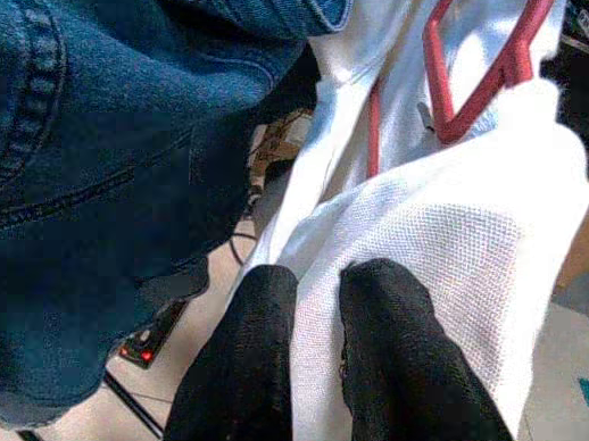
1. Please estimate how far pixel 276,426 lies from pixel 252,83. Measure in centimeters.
about 18.3cm
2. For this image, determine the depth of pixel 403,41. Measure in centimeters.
about 23.6cm
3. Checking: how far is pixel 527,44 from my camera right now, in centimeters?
about 12.9cm
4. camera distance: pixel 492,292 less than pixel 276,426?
no
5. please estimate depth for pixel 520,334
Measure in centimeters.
about 9.0cm
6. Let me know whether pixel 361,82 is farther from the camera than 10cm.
yes
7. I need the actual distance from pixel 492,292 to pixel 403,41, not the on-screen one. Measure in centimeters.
about 17.9cm
